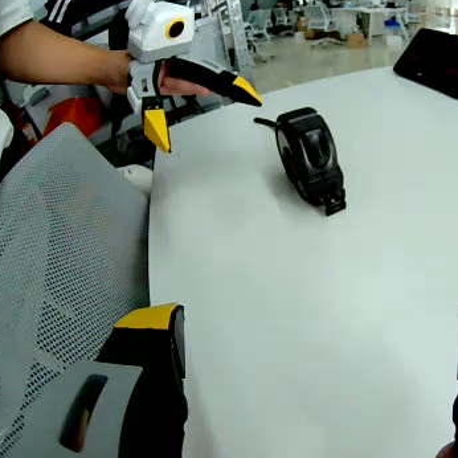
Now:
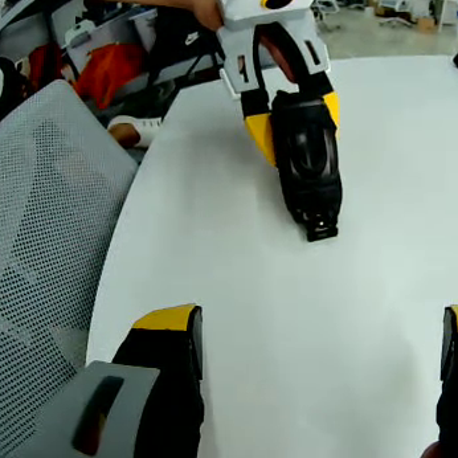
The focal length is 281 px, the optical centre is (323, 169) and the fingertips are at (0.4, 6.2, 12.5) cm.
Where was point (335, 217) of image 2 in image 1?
[342, 196]
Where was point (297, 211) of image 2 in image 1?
[313, 196]
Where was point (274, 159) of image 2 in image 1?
[282, 163]
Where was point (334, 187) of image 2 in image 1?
[338, 172]
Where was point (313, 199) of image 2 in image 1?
[323, 184]
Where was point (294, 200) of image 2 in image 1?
[308, 188]
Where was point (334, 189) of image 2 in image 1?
[338, 174]
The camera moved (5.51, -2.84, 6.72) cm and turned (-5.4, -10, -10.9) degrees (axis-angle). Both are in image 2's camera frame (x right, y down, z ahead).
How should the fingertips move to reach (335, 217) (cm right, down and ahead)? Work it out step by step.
Match in image 1: (342, 196)
Lens distortion: small
Corrected for the turn = (342, 196) rotated by (5.4, 10, 10.9) degrees = (389, 178)
Parallax in x = 389 - 335 = 54 px
Pixels from centre = 389 - 323 = 66 px
Depth = (focal length · move right - pixels from centre · move ahead) / parallax = (281 · 5.51 - 66 · 6.72) / 54 = (1548.31 - 443.52) / 54 = 1104.79 / 54 = 20.5 cm
Right of the camera = (x - centre x) · depth / focal length = (335 - 323) · 20.5 / 281 = 0.9 cm
Down from the camera = (y - centre y) · depth / focal length = (217 - 169) · 20.5 / 281 = 3.5 cm
Offset = (right, down, depth) - fingertips = (0.9, 3.5, 20.5) - (0.4, 6.2, 12.5) = (0.5, -2.7, 8.0) cm
If I closed now, would that point be between the fingertips? no
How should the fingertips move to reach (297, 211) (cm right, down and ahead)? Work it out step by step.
Match in image 1: (313, 196)
Lens distortion: small
Corrected for the turn = (313, 196) rotated by (5.4, 10, 10.9) degrees = (360, 172)
Parallax in x = 360 - 297 = 63 px
Pixels from centre = 360 - 323 = 37 px
Depth = (focal length · move right - pixels from centre · move ahead) / parallax = (281 · 5.51 - 37 · 6.72) / 63 = (1548.31 - 248.64) / 63 = 1299.67 / 63 = 20.6 cm
Right of the camera = (x - centre x) · depth / focal length = (297 - 323) · 20.6 / 281 = -1.9 cm
Down from the camera = (y - centre y) · depth / focal length = (211 - 169) · 20.6 / 281 = 3.1 cm
Offset = (right, down, depth) - fingertips = (-1.9, 3.1, 20.6) - (0.4, 6.2, 12.5) = (-2.3, -3.1, 8.1) cm
If I closed now, would that point be between the fingertips? no
